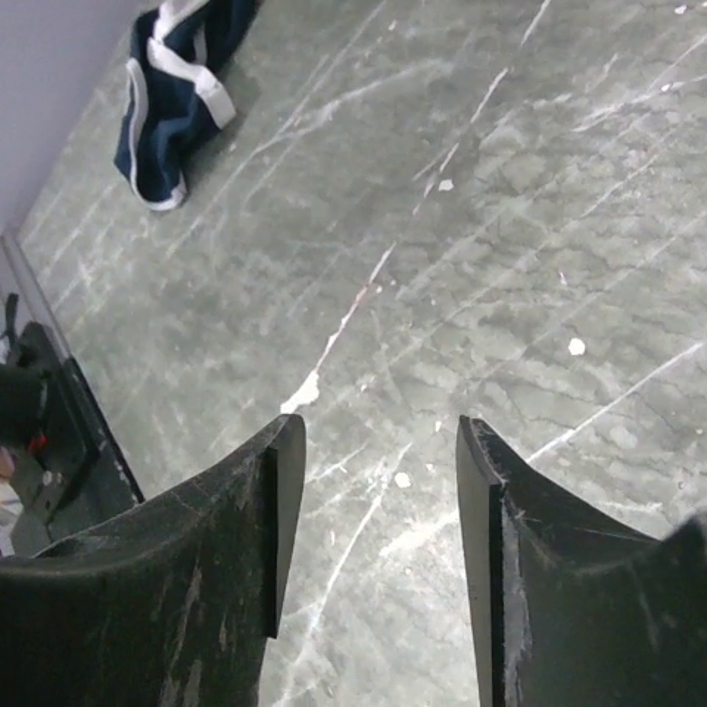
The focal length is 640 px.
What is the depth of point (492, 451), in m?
0.118
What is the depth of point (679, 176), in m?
0.240
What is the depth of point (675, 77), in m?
0.252
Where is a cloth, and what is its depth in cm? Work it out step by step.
Location: (184, 36)
Edges: (130, 90), (234, 111)
Size in the image = sqrt((234 - 130)**2 + (111 - 90)**2) = 106 px
True size ~ 7.9 cm
Distance = focal length * true size / size in the image = 640 * 7.9 / 106 = 47.7 cm
